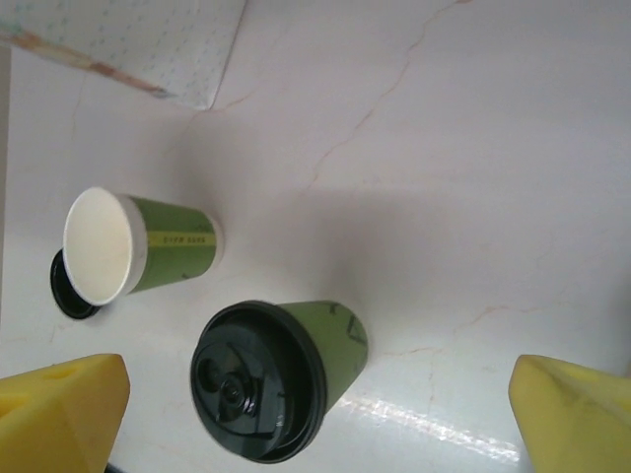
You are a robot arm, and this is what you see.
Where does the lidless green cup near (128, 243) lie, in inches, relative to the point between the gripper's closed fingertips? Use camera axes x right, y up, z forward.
(-5.2, 1.1, 6.9)
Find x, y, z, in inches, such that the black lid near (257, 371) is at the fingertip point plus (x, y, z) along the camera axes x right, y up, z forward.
(-1.2, -1.4, 4.2)
